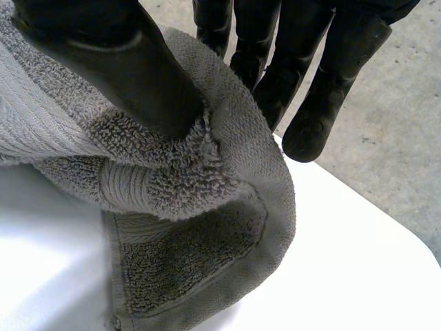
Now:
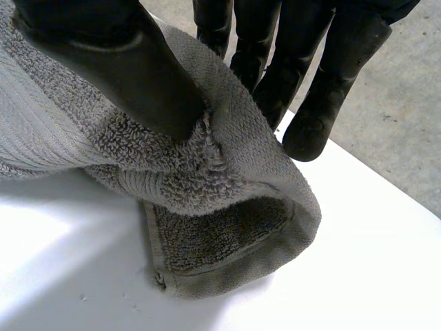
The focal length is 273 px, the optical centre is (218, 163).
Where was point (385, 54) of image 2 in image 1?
[361, 79]
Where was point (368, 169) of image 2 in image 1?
[350, 190]
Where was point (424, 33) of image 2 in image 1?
[396, 61]
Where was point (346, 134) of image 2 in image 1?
[327, 155]
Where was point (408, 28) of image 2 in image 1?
[382, 56]
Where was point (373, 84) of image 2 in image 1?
[351, 107]
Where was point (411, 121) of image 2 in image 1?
[388, 143]
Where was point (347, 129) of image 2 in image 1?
[328, 151]
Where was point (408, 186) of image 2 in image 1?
[388, 207]
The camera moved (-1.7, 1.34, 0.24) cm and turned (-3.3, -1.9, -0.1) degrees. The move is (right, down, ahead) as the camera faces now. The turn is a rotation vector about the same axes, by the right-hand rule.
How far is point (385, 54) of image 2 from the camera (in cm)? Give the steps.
Same point in image 1: (361, 79)
Lens distortion: small
With the camera's turn undone = (361, 79) rotated by (3.3, 1.9, 0.1) degrees = (376, 60)
Disparity in x = 376 − 385 = -9 px, too small to triangulate
Depth ≈ 54.6 cm
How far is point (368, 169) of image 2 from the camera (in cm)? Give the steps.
Same point in image 1: (350, 190)
Lens distortion: small
With the camera's turn undone = (350, 190) rotated by (3.3, 1.9, 0.1) degrees = (361, 175)
Disparity in x = 361 − 368 = -7 px, too small to triangulate
Depth ≈ 60.2 cm
